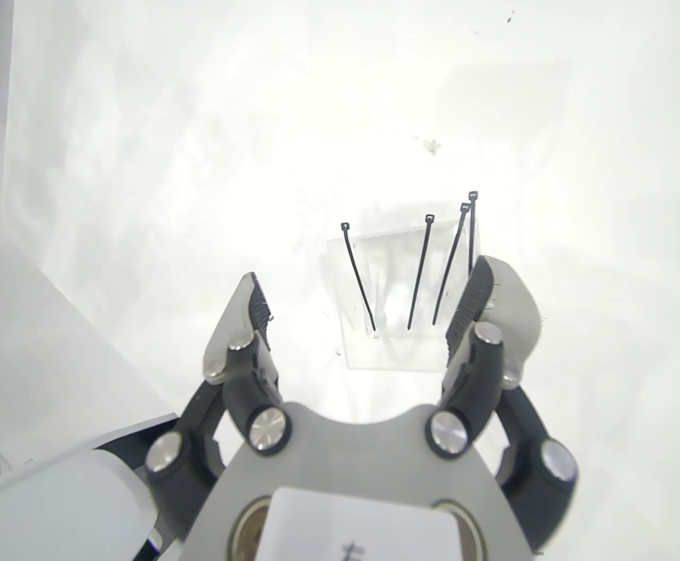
- true distance the white desk at pixel (158, 158) to the point at (253, 18): 16.1 cm.
- the white desk at pixel (158, 158) distance from viewpoint: 24.6 cm.
- the point at (195, 220) / the point at (354, 171) distance: 17.8 cm.
- the point at (354, 171) depth (from camera): 18.7 cm.
- the point at (511, 184) depth: 15.7 cm.
